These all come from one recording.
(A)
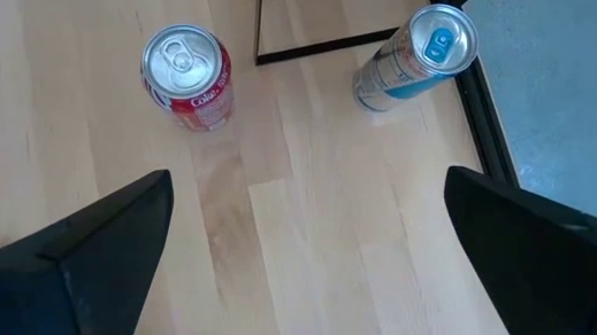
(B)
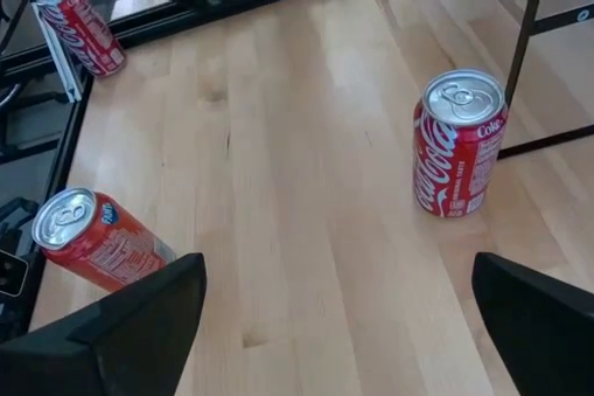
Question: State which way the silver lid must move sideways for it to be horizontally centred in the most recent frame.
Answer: Left

